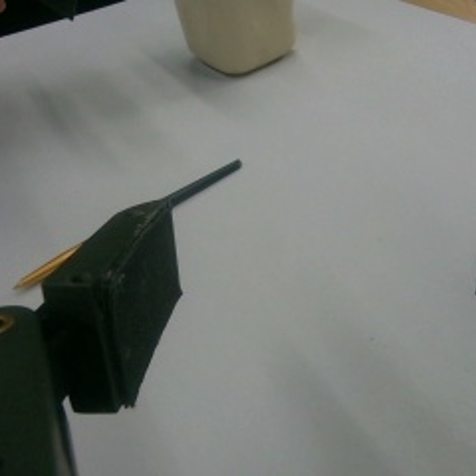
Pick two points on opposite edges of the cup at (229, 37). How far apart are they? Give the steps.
True span: about 9.5 cm
Edges: (185, 37), (294, 37)
Apparent span = 294 - 185 = 109 px
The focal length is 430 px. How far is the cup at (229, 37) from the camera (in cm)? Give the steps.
Distance from the camera = focal length * true span / apparent span = 430 * 9.5 / 109 = 37.5 cm
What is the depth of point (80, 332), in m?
0.072
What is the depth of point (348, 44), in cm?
39.9
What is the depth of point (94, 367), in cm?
7.3
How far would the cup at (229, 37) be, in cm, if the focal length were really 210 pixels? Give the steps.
Distance from the camera = focal length * true span / apparent span = 210 * 9.5 / 109 = 18.3 cm
